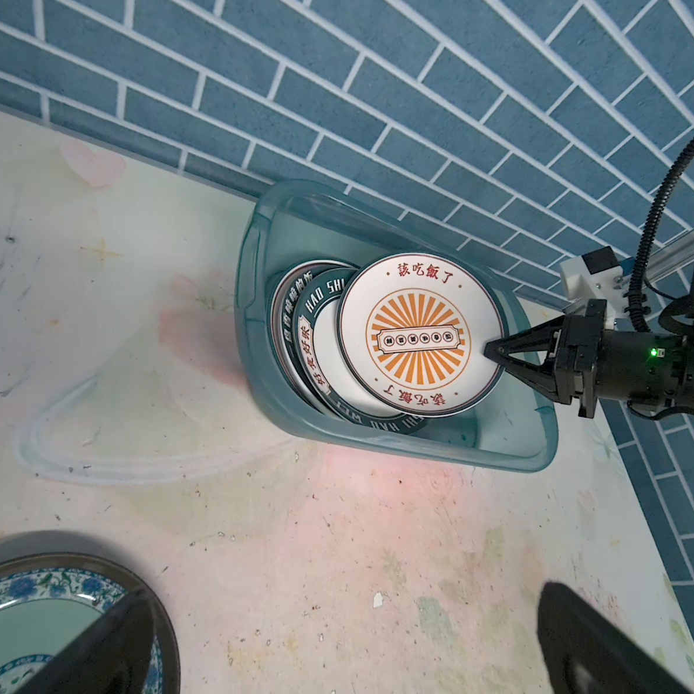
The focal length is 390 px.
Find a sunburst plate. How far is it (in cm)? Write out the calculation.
Position in the image: (417, 343)
Opposite edges: (422, 253), (422, 415)
Apparent size = 415 - 253 = 162 px
Real size ≈ 15.5 cm
Depth = focal length × real size / apparent size = 390 × 15.5 / 162 = 37.3 cm
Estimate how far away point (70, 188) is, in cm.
34.8
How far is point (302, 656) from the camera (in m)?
0.295
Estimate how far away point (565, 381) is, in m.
0.315
